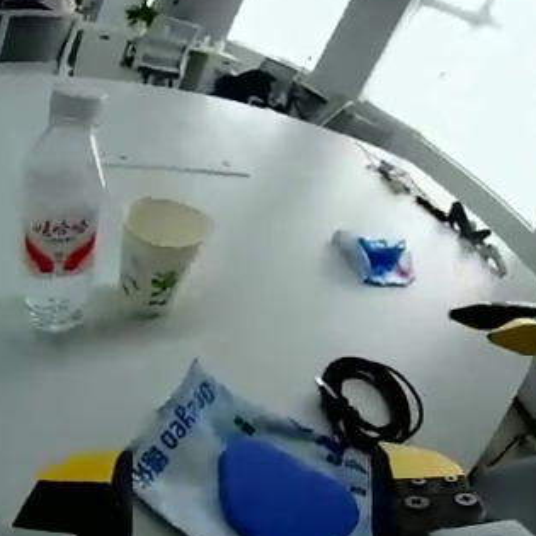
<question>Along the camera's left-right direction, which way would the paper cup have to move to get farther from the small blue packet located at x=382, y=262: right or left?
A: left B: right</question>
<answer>A</answer>
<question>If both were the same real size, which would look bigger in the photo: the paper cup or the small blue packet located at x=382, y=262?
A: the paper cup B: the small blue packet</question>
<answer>A</answer>
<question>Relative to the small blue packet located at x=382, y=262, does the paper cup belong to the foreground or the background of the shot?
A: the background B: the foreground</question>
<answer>B</answer>
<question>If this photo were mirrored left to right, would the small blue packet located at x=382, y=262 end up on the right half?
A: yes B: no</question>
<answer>B</answer>
